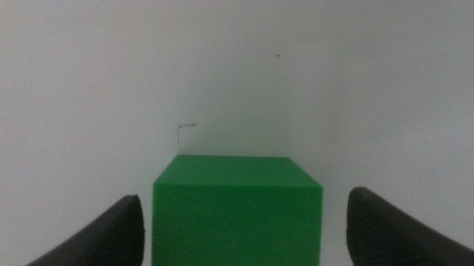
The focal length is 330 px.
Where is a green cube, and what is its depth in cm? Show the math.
Location: (238, 204)
Edges: (152, 210), (321, 210)
Size in pixels = 321 - 152 = 169 px
Real size ≈ 5.9 cm
Depth = focal length × real size / size in pixels = 330 × 5.9 / 169 = 11.5 cm
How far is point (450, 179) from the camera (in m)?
0.16
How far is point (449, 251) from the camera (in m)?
0.07
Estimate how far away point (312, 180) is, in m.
0.13
